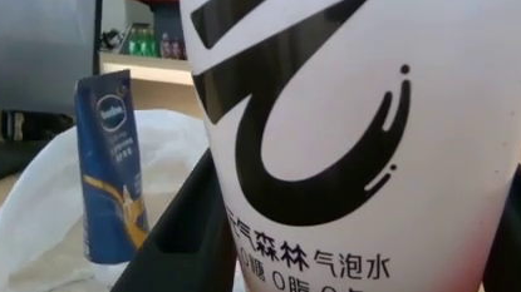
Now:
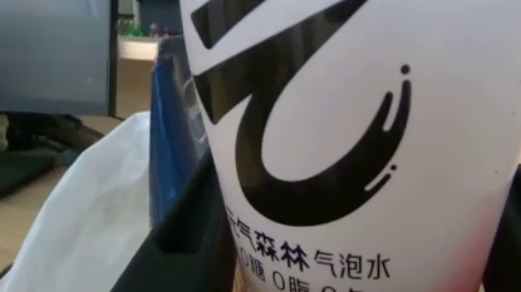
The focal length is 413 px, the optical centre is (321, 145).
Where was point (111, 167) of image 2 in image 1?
[68, 146]
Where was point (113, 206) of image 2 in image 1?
[69, 170]
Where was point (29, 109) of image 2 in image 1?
[33, 109]
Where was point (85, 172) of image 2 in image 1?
[51, 148]
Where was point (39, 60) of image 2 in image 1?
[42, 75]
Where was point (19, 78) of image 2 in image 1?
[28, 87]
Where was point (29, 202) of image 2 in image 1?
hidden
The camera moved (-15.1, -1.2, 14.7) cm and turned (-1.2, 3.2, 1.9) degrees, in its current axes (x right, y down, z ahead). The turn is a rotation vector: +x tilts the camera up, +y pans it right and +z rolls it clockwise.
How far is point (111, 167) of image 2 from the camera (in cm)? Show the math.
Match in image 1: (68, 146)
Lens distortion: small
With the camera's turn undone = (68, 146) rotated by (1.2, -3.2, -1.9) degrees = (35, 146)
Shift in x = 35 - 111 = -76 px
Pixels from centre = 35 - 321 = -286 px
Depth = (focal length · move right - pixels from centre · move ahead) / shift = (413 · (-15.1) - (-286) · 14.7) / (-76) = (-6236.3 - (-4204.2)) / (-76) = -2032.1 / (-76) = 26.7 cm
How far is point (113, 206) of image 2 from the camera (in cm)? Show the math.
Match in image 1: (69, 170)
Lens distortion: small
With the camera's turn undone = (69, 170) rotated by (1.2, -3.2, -1.9) degrees = (37, 171)
Shift in x = 37 - 113 = -76 px
Pixels from centre = 37 - 321 = -284 px
Depth = (focal length · move right - pixels from centre · move ahead) / shift = (413 · (-15.1) - (-284) · 14.7) / (-76) = (-6236.3 - (-4174.8)) / (-76) = -2061.5 / (-76) = 27.1 cm
